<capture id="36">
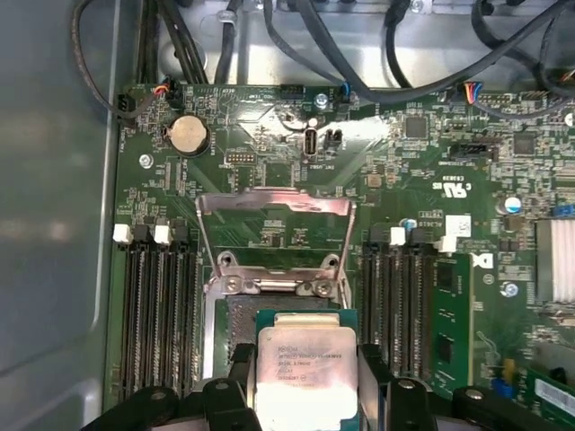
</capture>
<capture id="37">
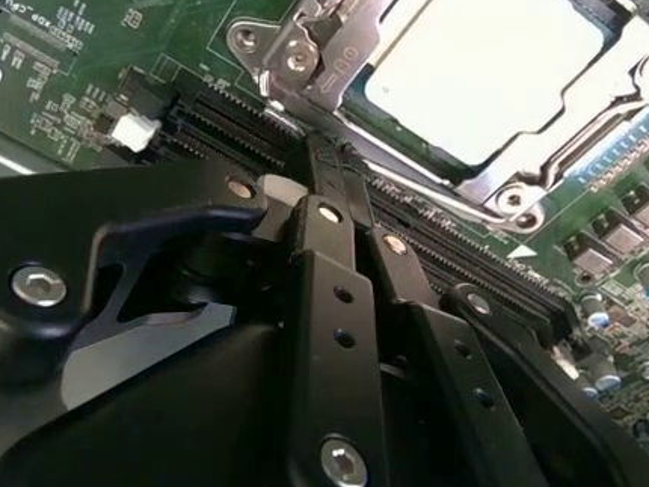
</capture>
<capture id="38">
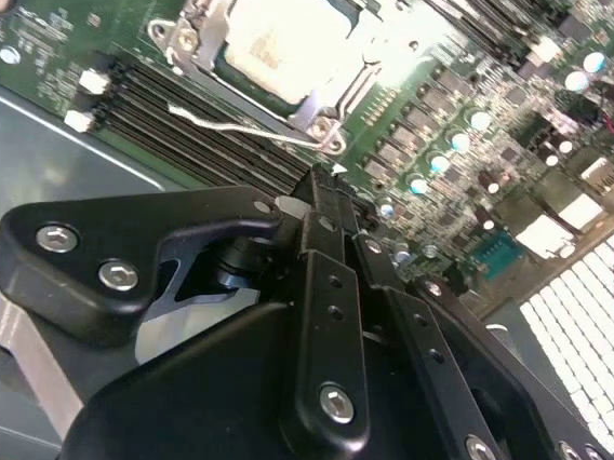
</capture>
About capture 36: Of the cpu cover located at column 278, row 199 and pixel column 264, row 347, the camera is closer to pixel column 264, row 347.
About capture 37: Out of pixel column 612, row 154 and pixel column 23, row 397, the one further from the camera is pixel column 612, row 154.
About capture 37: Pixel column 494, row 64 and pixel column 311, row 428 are ten centimetres apart.
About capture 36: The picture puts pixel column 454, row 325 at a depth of sixteen centimetres.
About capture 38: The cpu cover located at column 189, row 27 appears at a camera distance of seventeen centimetres.
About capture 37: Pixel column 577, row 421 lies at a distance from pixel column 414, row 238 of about eight centimetres.
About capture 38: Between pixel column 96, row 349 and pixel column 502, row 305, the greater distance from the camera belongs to pixel column 502, row 305.
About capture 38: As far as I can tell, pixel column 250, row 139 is twenty centimetres from the camera.
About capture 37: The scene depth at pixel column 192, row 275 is eleven centimetres.
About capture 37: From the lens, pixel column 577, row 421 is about ten centimetres away.
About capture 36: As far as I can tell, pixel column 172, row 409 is ten centimetres from the camera.
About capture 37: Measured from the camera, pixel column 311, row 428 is seven centimetres away.
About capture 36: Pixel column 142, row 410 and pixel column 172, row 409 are one centimetre apart.
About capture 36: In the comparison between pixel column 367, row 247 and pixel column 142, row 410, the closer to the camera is pixel column 142, row 410.
